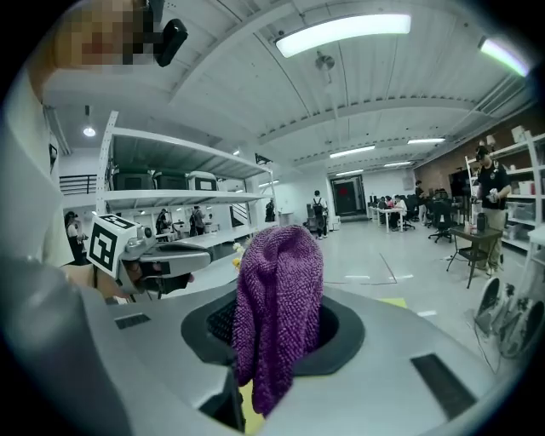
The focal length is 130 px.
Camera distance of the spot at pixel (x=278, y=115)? Roughly 200.2cm.
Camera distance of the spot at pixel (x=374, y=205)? Roughly 486.8cm.
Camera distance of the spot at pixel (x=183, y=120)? Roughly 139.5cm.
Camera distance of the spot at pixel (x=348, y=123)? Roughly 226.0cm.
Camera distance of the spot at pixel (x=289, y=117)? Roughly 207.2cm.
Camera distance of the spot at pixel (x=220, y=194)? Roughly 115.4cm.
